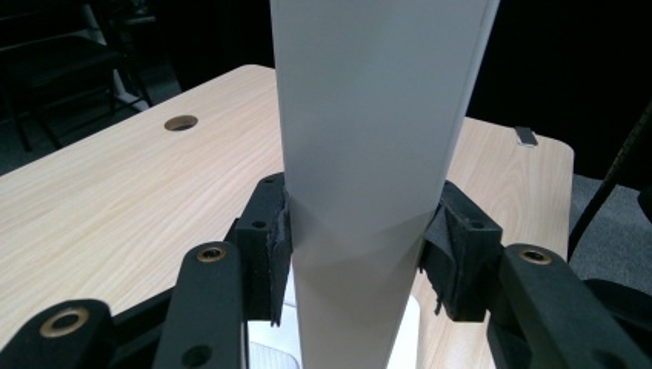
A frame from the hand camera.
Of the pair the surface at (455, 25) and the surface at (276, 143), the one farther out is the surface at (276, 143).
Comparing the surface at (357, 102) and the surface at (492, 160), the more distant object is the surface at (492, 160).
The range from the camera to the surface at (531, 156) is 0.443 meters.
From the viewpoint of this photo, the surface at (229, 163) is 0.427 meters away.
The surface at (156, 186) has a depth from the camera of 0.391 meters.
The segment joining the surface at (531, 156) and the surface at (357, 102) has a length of 0.458 meters.
